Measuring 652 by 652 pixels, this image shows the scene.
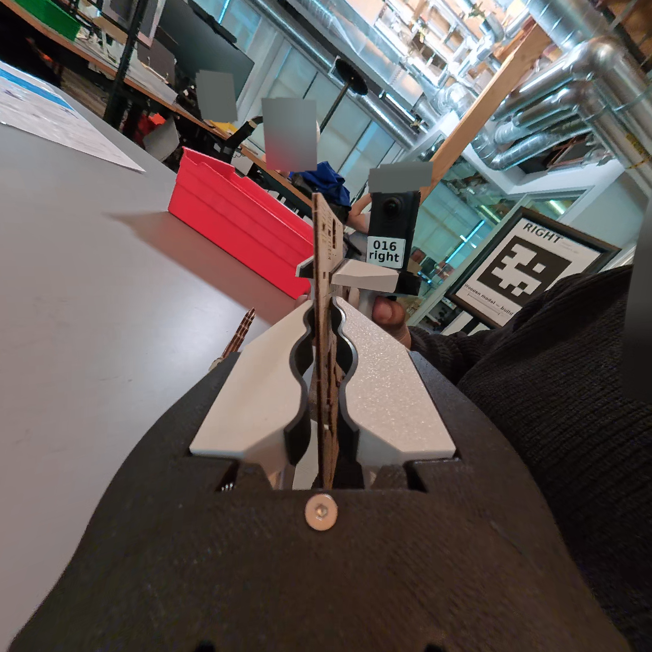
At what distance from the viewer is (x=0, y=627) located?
0.310 ft

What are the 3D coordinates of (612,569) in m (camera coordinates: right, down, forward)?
(0.161, 0.137, 0.154)

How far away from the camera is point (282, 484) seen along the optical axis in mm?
203

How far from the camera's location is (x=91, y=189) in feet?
1.185

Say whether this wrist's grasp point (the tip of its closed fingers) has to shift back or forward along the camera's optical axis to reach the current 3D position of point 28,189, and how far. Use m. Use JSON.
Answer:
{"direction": "forward", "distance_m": 0.128}

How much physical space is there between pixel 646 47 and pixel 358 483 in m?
3.801

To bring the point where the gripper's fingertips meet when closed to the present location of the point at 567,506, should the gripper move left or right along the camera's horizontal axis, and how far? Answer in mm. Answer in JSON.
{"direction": "right", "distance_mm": 162}

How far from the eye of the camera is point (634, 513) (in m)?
0.159

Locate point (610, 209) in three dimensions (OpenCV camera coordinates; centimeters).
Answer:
(254.8, -104.3, 245.3)

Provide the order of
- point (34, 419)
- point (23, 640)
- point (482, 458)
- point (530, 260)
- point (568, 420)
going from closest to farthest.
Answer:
1. point (23, 640)
2. point (482, 458)
3. point (34, 419)
4. point (568, 420)
5. point (530, 260)

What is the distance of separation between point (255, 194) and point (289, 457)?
0.650 metres

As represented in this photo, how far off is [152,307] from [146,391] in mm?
101

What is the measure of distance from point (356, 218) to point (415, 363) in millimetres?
2141

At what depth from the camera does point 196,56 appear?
4717 mm

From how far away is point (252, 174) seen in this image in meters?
1.818

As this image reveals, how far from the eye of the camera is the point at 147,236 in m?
0.356

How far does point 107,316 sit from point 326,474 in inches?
8.41

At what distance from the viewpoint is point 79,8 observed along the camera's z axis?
255.8 centimetres

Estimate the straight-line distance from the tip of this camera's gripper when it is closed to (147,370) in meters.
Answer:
0.153

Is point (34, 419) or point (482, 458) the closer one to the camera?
point (482, 458)

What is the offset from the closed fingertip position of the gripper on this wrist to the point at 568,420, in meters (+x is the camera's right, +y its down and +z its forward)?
(0.192, 0.089, 0.064)

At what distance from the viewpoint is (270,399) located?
0.077 m

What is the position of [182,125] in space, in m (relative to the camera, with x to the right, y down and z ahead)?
(-1.708, -2.377, 3.248)

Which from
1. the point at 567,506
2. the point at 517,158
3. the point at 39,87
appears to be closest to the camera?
the point at 567,506

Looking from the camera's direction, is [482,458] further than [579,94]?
No

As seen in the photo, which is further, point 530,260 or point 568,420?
point 530,260

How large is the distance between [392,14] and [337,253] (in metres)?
5.181
